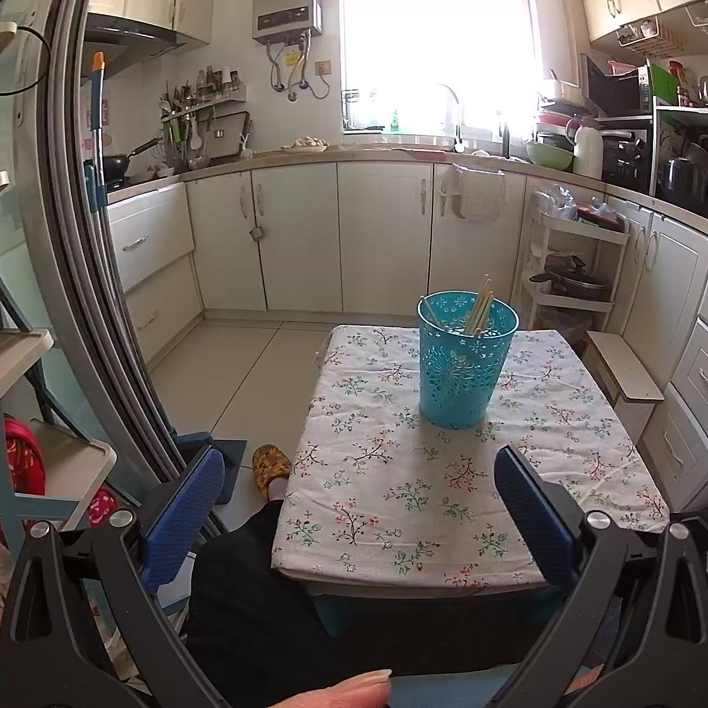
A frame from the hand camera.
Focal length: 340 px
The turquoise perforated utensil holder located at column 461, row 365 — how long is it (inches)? Approx. 7.5 in
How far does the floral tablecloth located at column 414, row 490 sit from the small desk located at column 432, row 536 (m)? Approx. 0.064 m
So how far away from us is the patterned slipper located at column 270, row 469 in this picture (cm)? Approx. 80.1 cm
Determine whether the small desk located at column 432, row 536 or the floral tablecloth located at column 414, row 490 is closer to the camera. The small desk
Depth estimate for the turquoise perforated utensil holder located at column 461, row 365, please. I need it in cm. Approx. 38.0 cm
